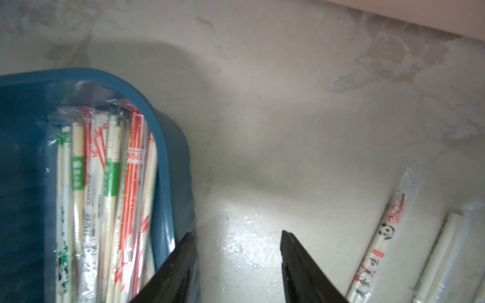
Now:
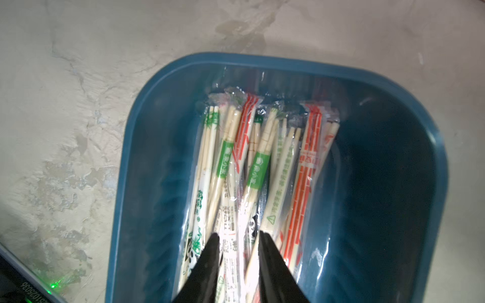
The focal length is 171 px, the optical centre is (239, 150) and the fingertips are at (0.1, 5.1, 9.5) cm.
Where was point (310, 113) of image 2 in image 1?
[131, 111]
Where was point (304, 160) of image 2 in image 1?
[129, 157]
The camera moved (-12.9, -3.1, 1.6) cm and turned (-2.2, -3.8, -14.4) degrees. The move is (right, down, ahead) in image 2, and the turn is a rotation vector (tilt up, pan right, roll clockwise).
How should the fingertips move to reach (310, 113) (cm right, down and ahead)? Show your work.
Same point in image 1: (131, 111)
Lens distortion: small
With the camera's turn undone = (131, 111) rotated by (2.2, 3.8, 14.4) degrees = (158, 82)
Disparity in x = 158 - 310 = -152 px
Pixels from centre = 158 - 239 = -81 px
Depth = (focal length * move right - pixels from centre * move ahead) / disparity = (171 * (-12.9) - (-81) * 1.6) / (-152) = (-2205.9 - (-129.6)) / (-152) = -2076.3 / (-152) = 13.7 cm
Right of the camera: about 5.7 cm
Down from the camera: about -2.8 cm
Offset = (right, down, depth) - fingertips = (5.7, -2.8, 13.7) - (0.1, 5.1, 9.5) = (5.6, -7.9, 4.2) cm
Is that point where the fingertips would close? no
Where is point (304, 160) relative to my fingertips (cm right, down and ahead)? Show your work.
Same point in image 1: (129, 157)
Lens distortion: small
With the camera's turn undone = (129, 157) rotated by (2.2, 3.8, 14.4) degrees = (147, 125)
Disparity in x = 147 - 304 = -157 px
Pixels from centre = 147 - 239 = -92 px
Depth = (focal length * move right - pixels from centre * move ahead) / disparity = (171 * (-12.9) - (-92) * 1.6) / (-157) = (-2205.9 - (-147.2)) / (-157) = -2058.7 / (-157) = 13.1 cm
Right of the camera = (x - centre x) * depth / focal length = (304 - 239) * 13.1 / 171 = 5.0 cm
Down from the camera = (y - centre y) * depth / focal length = (160 - 150) * 13.1 / 171 = 0.8 cm
Offset = (right, down, depth) - fingertips = (5.0, 0.8, 13.1) - (0.1, 5.1, 9.5) = (4.9, -4.3, 3.6) cm
Is that point where the fingertips would close? no
